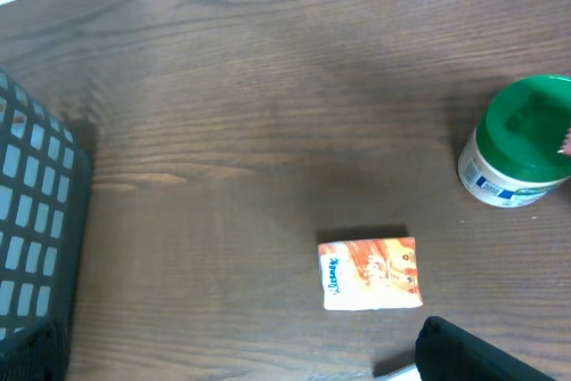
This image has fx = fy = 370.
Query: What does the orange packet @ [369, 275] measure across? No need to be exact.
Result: Just about 70 millimeters.
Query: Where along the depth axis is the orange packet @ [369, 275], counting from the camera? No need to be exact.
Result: About 280 millimeters from the camera.
